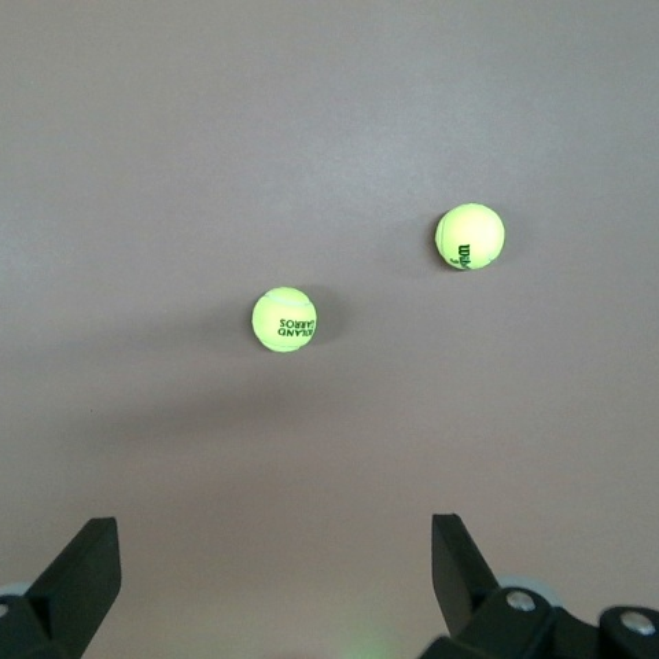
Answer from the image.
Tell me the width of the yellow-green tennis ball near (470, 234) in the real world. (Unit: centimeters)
6.7 cm
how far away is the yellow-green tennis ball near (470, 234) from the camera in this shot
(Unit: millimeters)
523 mm or so.
